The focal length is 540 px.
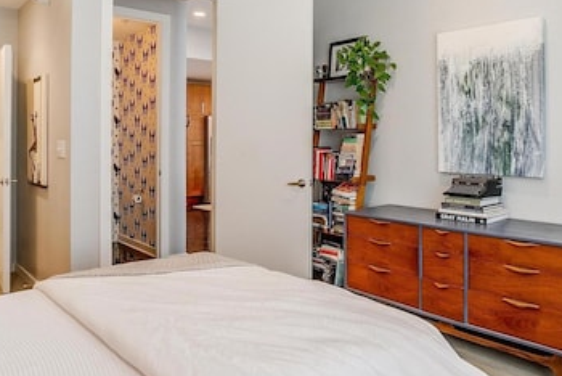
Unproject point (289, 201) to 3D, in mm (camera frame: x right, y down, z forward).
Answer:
(73, 89, 3773)

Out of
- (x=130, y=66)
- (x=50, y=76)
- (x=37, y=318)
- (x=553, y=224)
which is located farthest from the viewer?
(x=130, y=66)

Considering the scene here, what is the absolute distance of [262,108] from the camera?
3.78 metres

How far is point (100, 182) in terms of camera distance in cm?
350

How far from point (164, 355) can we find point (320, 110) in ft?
9.00

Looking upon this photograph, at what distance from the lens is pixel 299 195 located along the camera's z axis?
3741mm

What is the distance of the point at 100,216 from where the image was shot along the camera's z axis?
352cm

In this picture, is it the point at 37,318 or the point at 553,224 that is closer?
the point at 37,318

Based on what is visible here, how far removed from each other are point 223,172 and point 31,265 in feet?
6.94

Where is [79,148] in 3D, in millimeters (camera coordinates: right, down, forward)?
(-1201, -250, 3432)

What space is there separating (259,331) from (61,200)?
99.1 inches

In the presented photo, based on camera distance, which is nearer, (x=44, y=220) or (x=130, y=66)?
(x=44, y=220)

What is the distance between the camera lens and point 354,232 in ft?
10.9

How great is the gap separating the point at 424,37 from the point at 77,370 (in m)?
2.74

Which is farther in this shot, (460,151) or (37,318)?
(460,151)

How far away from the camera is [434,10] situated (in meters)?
3.24

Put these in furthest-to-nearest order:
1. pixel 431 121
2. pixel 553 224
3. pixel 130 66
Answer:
pixel 130 66, pixel 431 121, pixel 553 224

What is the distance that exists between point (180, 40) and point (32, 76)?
3.97 feet

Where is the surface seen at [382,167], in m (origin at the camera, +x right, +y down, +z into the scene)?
(0.72, -0.14, 3.69)

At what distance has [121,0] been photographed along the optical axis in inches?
178

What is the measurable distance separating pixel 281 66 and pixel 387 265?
5.11 ft

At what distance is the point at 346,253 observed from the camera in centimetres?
340

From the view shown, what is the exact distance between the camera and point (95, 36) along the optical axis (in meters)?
3.41
